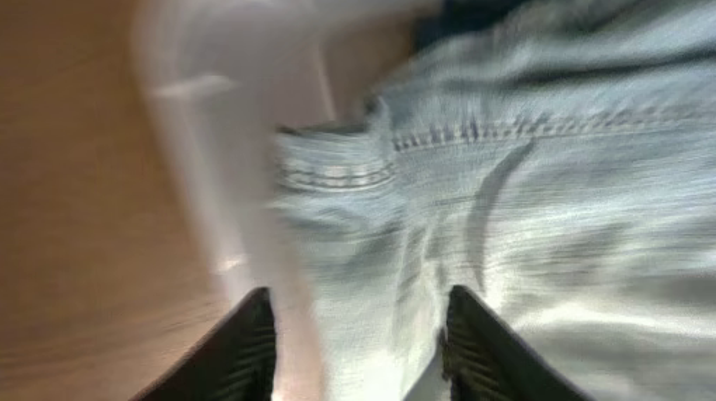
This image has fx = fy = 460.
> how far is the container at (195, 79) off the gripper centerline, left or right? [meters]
0.102 m left
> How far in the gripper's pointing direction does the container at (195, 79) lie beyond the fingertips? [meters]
0.192 m
